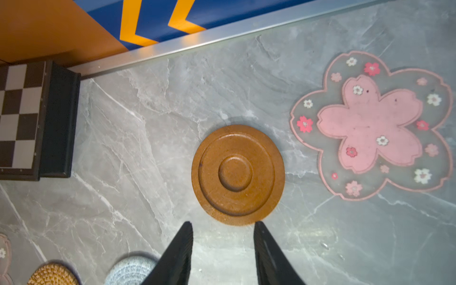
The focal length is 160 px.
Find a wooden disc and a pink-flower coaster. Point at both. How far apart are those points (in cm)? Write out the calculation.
Wooden disc: pixel (238, 169), depth ~ 19.2 cm
Pink-flower coaster: pixel (371, 121), depth ~ 17.5 cm
Gap across the image ~ 15.4 cm
Depth gap = 19.2 - 17.5 = 1.7 cm
Straight-line distance = sqrt(gap across the image**2 + depth gap**2) = sqrt(15.4**2 + 1.7**2) = 15.5 cm
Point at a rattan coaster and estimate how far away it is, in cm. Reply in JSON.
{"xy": [51, 274], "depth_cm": 22.9}
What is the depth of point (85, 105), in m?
0.255
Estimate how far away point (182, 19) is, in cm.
23.3
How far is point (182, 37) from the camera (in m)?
0.250
